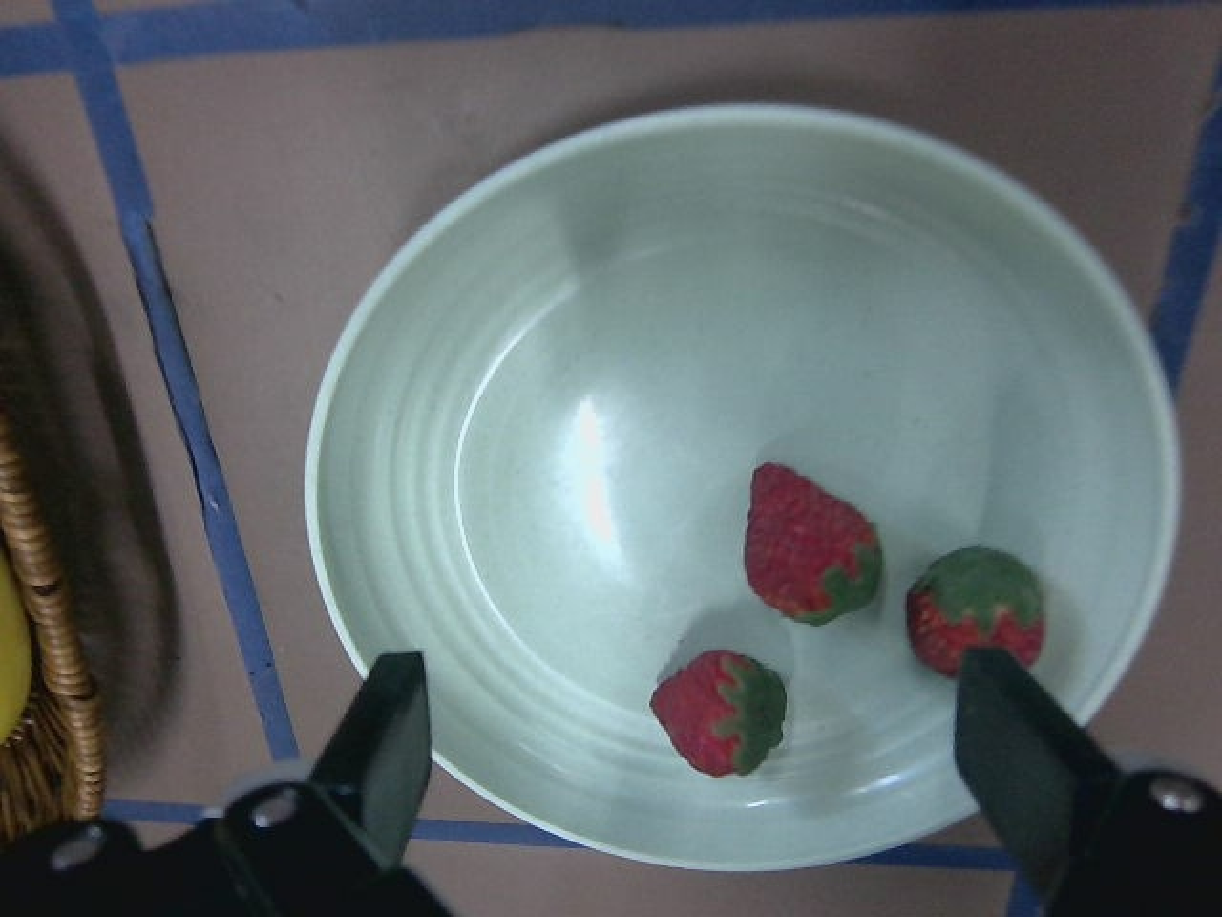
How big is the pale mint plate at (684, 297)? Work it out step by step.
Real size ≈ 19.2 cm
Edges: (306, 488), (1177, 488)
Size in the image = 1177 - 306 = 871 px
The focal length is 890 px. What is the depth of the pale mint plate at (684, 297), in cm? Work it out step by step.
Distance = focal length × real size / size in the image = 890 × 19.2 / 871 = 19.6 cm
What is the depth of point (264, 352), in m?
0.221
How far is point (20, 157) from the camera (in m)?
0.204
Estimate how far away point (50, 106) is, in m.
0.198
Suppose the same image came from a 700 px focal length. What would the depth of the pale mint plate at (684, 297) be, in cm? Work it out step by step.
Distance = focal length × real size / size in the image = 700 × 19.2 / 871 = 15.4 cm
